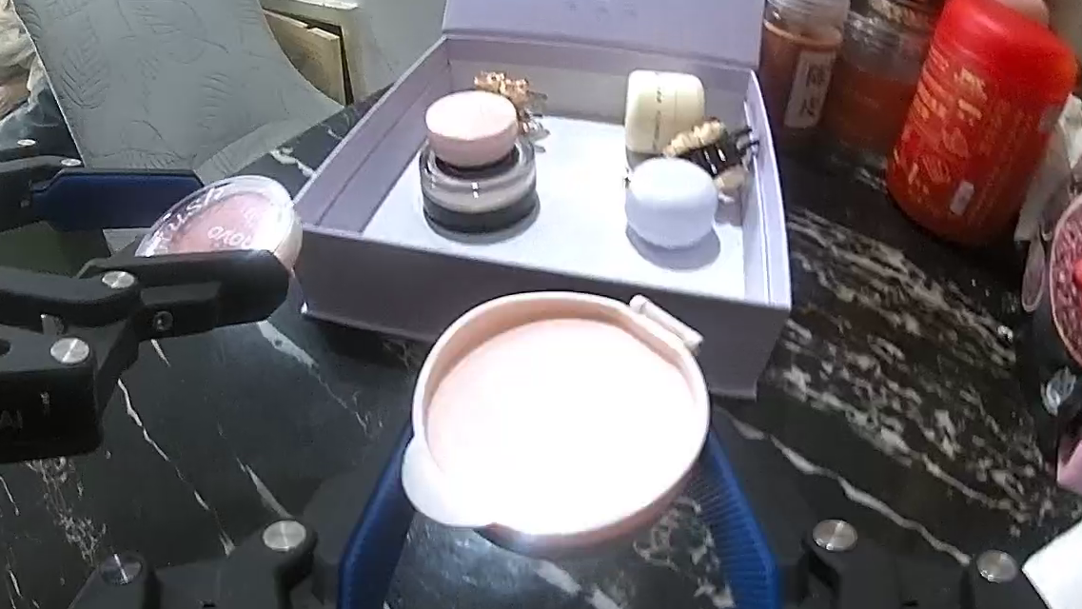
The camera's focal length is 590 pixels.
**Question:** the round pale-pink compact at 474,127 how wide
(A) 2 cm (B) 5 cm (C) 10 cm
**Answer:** (B) 5 cm

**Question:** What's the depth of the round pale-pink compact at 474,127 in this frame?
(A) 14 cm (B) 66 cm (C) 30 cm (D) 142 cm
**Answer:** (C) 30 cm

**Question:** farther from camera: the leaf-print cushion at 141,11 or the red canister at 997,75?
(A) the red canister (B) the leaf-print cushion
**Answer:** (B) the leaf-print cushion

